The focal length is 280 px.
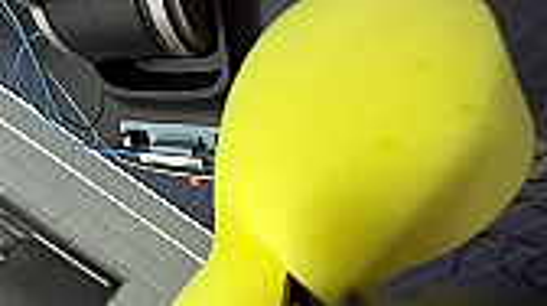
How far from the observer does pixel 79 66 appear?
1.372 feet

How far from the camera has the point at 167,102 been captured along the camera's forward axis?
397 millimetres

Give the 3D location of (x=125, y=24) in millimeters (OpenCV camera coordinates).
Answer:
(-131, -122, 264)

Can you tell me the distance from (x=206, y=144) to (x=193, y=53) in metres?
0.149

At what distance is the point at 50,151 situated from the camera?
0.896 metres

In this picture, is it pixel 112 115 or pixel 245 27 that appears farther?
pixel 112 115

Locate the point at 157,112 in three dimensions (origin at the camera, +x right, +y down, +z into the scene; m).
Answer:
(-0.156, -0.063, 0.412)

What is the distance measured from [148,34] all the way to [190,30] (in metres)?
0.039

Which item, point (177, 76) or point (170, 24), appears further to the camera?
point (177, 76)

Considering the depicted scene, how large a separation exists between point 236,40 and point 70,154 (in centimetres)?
85.3

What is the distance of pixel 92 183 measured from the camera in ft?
3.026

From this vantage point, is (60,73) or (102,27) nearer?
(102,27)

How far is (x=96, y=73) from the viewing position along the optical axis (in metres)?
0.387

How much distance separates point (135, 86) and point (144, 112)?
41 millimetres

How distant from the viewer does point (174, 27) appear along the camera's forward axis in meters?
0.257

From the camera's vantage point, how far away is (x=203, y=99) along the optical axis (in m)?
0.375

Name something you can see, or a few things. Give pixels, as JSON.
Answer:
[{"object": "small bright yellow foam sponge", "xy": [366, 138]}]

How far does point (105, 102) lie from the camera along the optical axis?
0.436 metres
